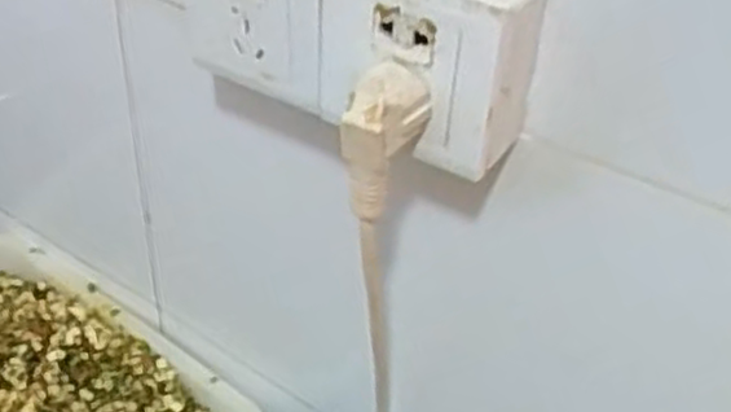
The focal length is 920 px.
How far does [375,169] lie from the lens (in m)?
0.411

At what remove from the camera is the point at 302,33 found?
43.2 cm

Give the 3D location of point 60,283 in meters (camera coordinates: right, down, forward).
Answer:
(-0.279, 0.071, 0.805)

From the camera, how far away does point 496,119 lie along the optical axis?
409 mm

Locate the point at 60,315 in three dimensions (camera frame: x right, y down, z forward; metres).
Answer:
(-0.266, 0.096, 0.768)

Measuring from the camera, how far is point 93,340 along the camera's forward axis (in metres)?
0.753

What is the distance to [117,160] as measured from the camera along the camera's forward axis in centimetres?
91.1

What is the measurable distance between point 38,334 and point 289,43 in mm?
435

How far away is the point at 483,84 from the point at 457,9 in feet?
0.112

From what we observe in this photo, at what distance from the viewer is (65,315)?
76.9 centimetres

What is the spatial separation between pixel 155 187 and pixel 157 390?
0.166 metres

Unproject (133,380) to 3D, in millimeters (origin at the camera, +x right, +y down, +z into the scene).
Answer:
(-191, 144, 738)

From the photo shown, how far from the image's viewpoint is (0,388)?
70.9 cm

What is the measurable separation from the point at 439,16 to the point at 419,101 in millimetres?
38

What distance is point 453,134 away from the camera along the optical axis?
16.28 inches

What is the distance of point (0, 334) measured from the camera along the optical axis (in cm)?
74.3
